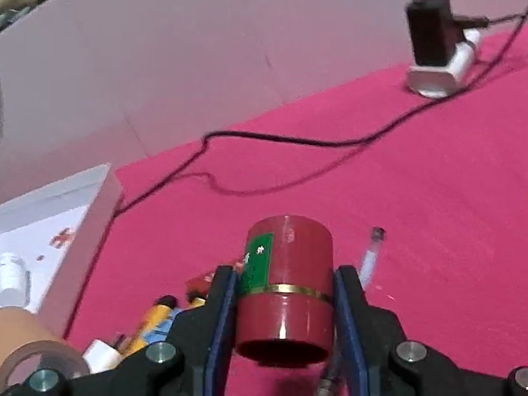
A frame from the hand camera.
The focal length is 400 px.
true width of the small dark red cylindrical tin: 1.0 inches
the small dark red cylindrical tin depth estimate: 3.9 inches
